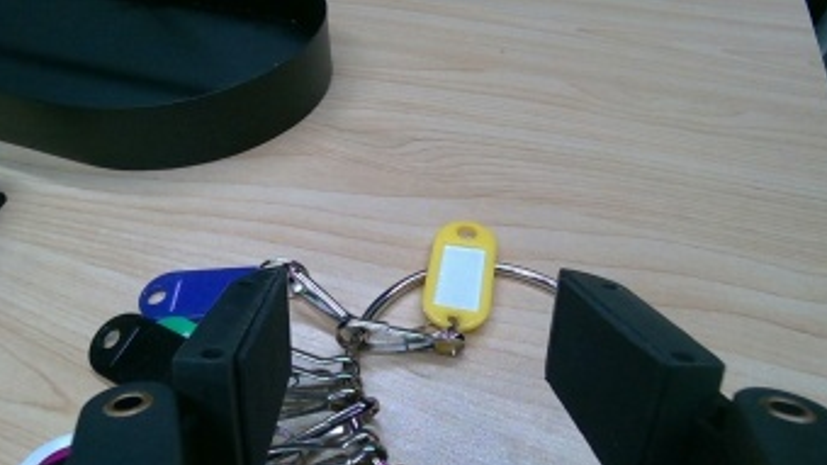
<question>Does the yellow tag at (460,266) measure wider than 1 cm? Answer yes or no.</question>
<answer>yes</answer>
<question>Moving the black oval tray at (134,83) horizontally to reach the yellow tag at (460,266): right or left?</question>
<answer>right</answer>
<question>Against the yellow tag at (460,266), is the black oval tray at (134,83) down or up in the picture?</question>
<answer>up</answer>
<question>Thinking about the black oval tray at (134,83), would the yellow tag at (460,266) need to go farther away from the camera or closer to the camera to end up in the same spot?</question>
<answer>farther</answer>
